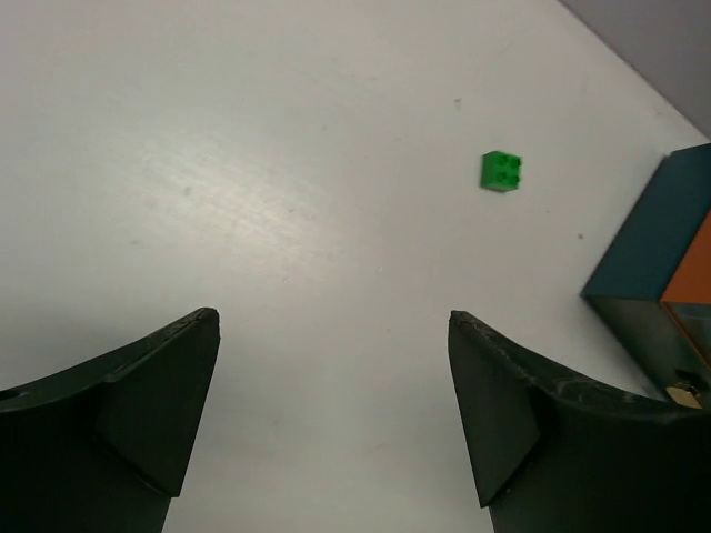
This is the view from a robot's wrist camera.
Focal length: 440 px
Q: Camera distance of the point at (301, 339)? Round it.
A: approx. 35 cm
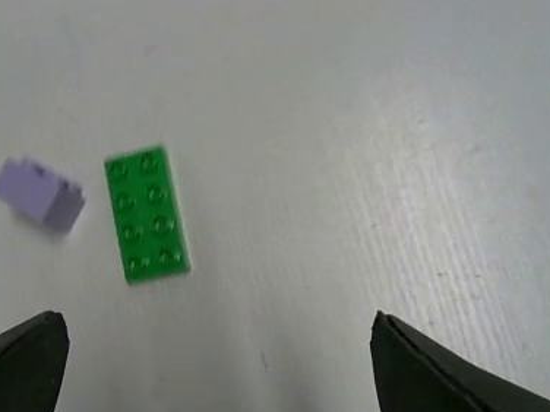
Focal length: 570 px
Q: Camera distance of the point at (470, 402)? Round it.
A: approx. 9 cm
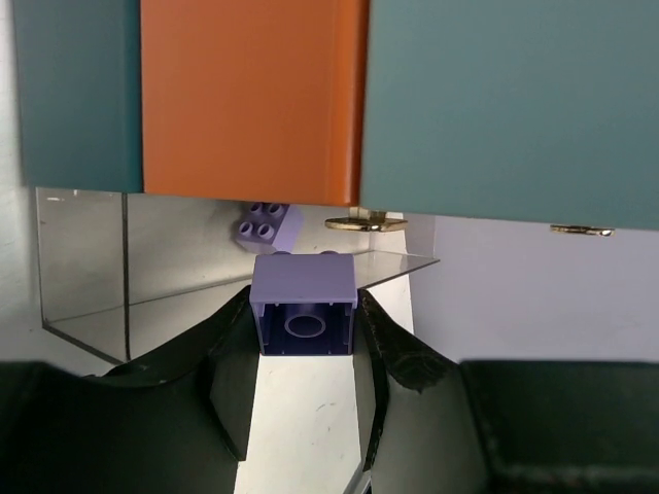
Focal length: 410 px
Q: Camera distance of the point at (222, 170)? Round it.
A: approx. 11 cm
